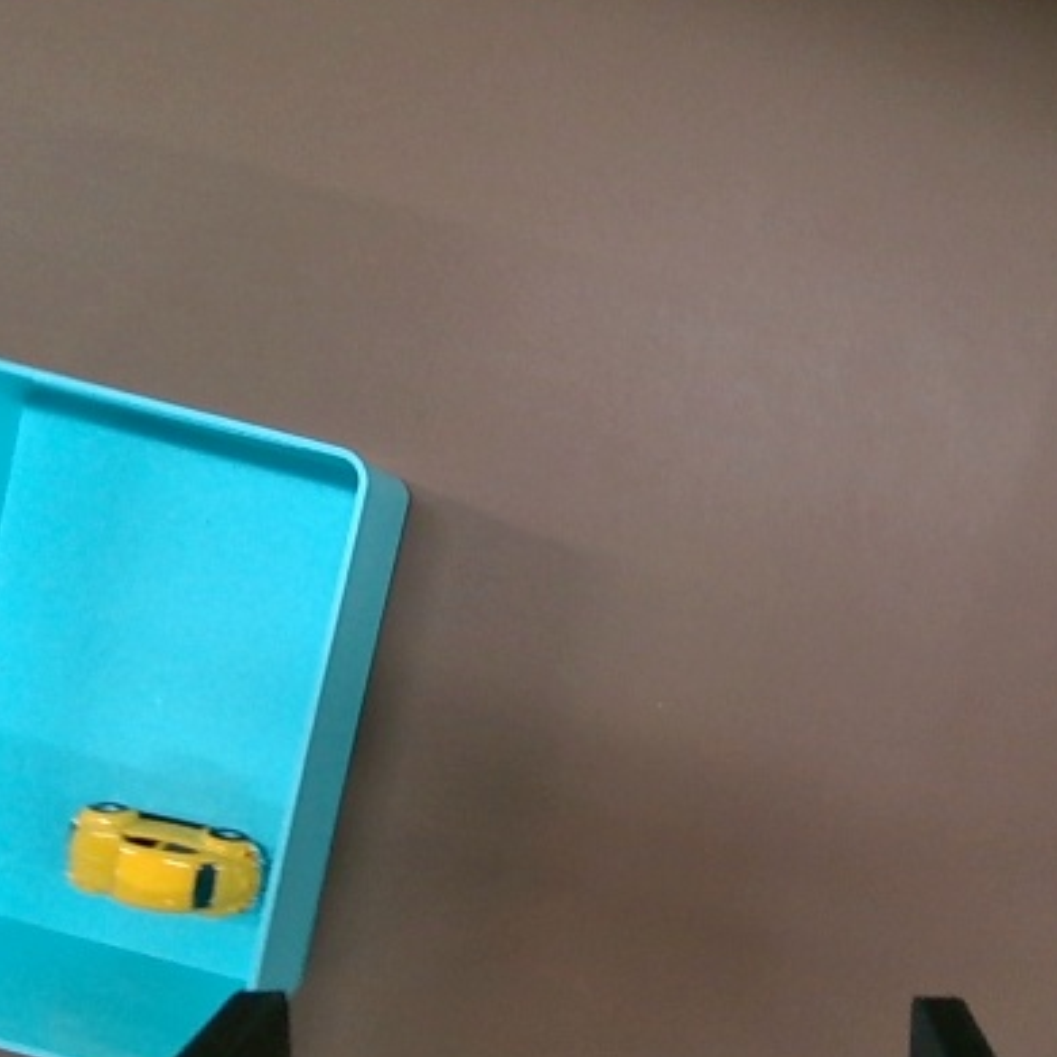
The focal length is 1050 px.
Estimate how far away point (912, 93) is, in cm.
54.0
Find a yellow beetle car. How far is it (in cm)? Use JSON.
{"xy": [147, 860], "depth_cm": 54.8}
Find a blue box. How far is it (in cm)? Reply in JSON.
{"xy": [98, 594], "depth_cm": 57.4}
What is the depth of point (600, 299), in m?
0.555
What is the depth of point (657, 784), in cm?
57.8
